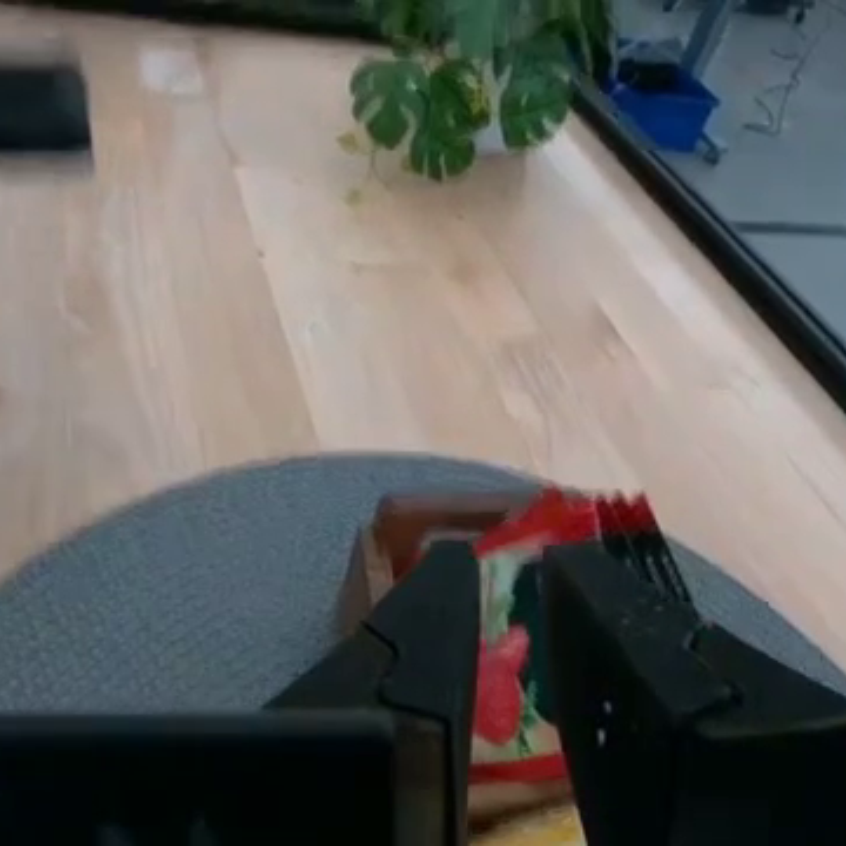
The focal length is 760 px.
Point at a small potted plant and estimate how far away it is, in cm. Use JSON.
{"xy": [459, 97], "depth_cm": 45.9}
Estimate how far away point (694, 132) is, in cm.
275.9
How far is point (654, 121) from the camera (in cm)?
267.0
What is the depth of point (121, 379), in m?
0.32
